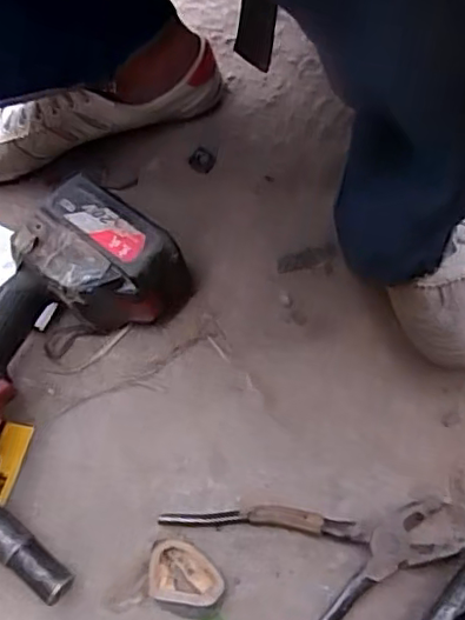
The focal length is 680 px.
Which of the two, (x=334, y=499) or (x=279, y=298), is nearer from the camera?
(x=334, y=499)

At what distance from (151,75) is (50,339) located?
0.23m

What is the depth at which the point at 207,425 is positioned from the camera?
49.6cm

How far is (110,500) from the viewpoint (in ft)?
1.57

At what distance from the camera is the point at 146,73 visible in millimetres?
544

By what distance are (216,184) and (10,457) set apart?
27.5 cm

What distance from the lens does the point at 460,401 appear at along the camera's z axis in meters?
0.49

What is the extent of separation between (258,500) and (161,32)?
36.7 cm

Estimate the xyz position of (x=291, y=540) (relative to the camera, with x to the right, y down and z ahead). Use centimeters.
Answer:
(4.0, 15.2, 46.0)

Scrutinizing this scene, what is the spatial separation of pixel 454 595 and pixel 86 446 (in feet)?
0.86

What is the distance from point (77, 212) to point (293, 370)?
197mm

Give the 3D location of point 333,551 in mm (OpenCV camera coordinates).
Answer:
(67, 157, 453)

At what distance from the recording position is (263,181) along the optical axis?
1.948ft

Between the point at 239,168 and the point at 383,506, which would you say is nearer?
the point at 383,506

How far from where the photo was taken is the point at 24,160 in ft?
1.93

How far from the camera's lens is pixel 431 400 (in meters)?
0.49

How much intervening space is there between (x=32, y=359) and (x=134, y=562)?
0.545 feet

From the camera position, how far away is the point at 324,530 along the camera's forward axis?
1.473 ft

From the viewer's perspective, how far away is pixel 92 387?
1.691 feet

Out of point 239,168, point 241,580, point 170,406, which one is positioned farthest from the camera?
point 239,168

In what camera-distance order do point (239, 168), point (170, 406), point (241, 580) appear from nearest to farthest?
1. point (241, 580)
2. point (170, 406)
3. point (239, 168)

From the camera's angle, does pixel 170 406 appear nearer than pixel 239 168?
Yes

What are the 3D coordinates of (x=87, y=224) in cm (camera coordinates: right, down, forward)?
(-10.3, -6.2, 49.3)
